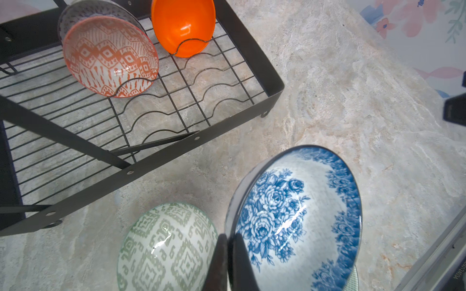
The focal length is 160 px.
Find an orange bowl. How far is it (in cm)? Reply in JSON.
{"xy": [183, 19], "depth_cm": 29.1}
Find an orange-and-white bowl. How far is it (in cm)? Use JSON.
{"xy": [110, 56], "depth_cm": 26.6}
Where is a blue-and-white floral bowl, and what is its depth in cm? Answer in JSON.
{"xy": [295, 214], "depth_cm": 14.7}
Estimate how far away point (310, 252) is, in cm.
13.9
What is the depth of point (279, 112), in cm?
31.4
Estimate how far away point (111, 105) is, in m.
0.284
